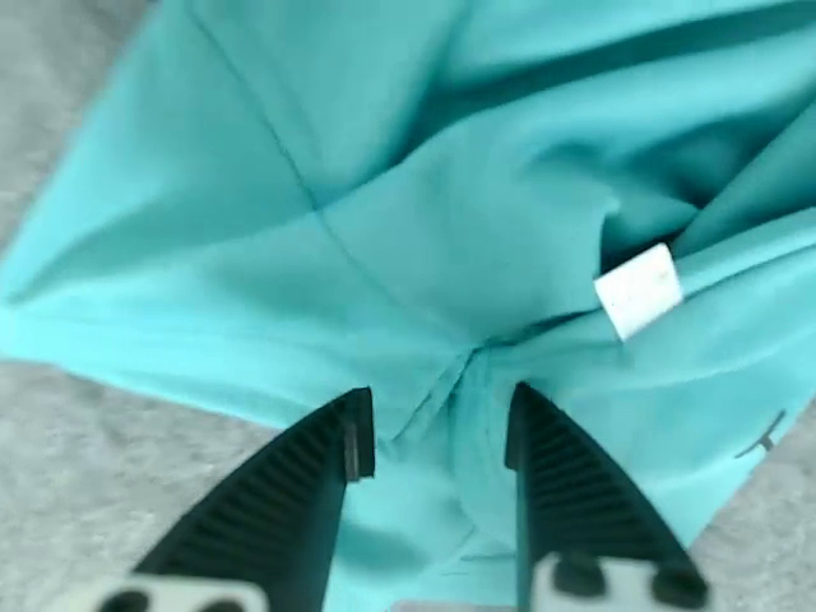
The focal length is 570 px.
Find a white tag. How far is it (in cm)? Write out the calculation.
Pixel: (638, 288)
Edges: (605, 312), (676, 272)
Apparent size = sqrt((676 - 605)^2 + (312 - 272)^2) = 81 px
Actual size ≈ 1.9 cm
Distance = focal length * actual size / apparent size = 570 * 1.9 / 81 = 13.4 cm
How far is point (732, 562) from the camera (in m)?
0.203
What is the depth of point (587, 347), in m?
0.136
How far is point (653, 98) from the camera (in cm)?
12.5
